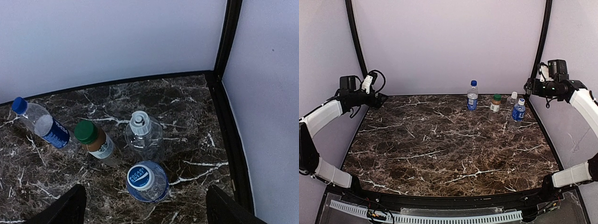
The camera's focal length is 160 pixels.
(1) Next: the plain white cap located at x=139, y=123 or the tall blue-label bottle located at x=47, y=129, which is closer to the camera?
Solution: the plain white cap
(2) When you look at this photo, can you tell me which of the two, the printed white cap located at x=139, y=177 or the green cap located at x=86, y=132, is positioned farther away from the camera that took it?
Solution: the green cap
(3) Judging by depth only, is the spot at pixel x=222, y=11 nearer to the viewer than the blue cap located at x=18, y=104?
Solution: no
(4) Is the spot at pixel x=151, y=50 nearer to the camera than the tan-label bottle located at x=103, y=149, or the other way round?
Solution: the tan-label bottle located at x=103, y=149
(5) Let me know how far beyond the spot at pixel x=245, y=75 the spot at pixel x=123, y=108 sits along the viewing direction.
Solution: 10.6 centimeters
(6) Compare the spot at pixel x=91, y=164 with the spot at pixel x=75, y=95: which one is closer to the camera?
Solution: the spot at pixel x=91, y=164
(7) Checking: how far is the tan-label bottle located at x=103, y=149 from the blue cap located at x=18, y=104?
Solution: 18.7 centimeters
